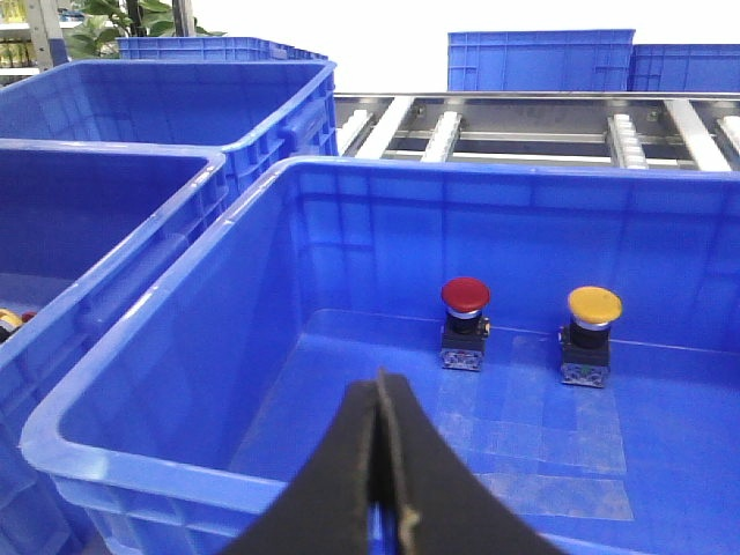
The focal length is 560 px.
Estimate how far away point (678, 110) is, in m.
0.83
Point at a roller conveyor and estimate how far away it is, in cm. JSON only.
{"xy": [519, 123], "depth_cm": 88.9}
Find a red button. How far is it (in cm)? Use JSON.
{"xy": [467, 296], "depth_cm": 42.1}
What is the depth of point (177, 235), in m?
0.39
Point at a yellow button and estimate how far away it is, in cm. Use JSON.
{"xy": [596, 305], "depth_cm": 40.1}
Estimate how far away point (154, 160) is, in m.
0.47
